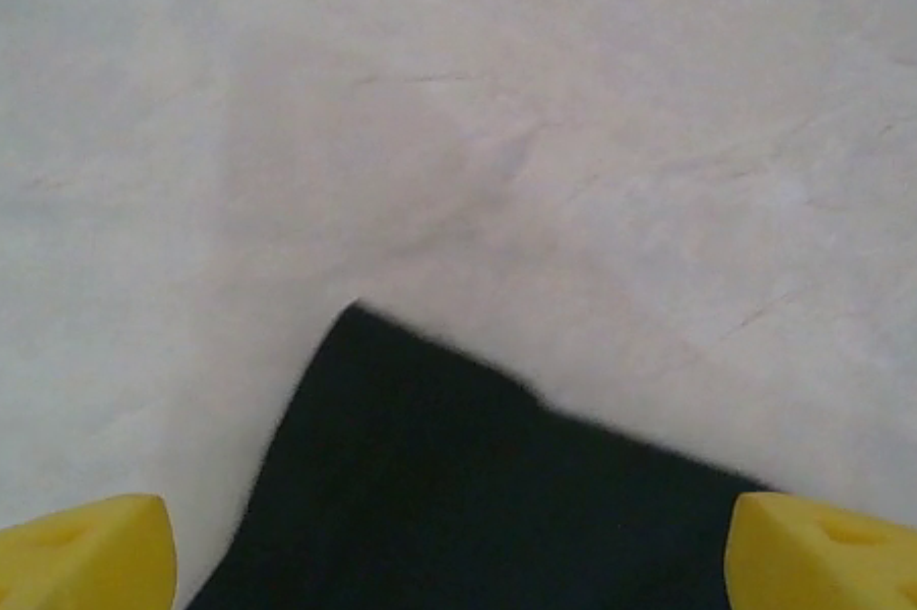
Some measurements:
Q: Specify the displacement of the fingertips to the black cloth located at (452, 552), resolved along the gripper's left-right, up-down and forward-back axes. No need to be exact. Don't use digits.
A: right by zero centimetres; down by four centimetres; forward by four centimetres
